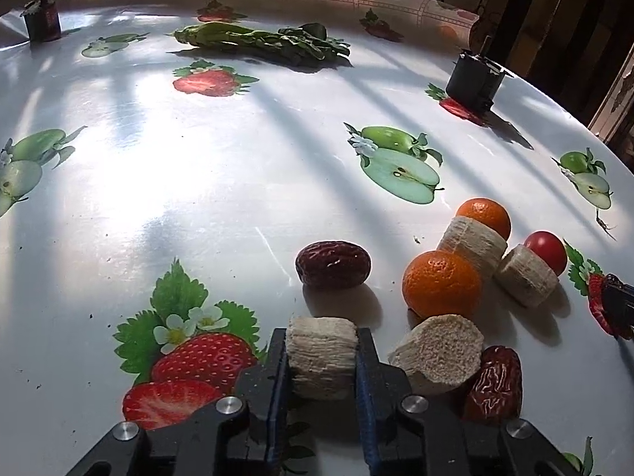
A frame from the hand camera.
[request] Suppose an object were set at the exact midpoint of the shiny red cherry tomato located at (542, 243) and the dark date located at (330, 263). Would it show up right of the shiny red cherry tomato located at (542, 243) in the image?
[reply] no
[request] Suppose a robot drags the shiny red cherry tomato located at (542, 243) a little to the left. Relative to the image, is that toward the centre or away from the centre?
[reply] toward the centre
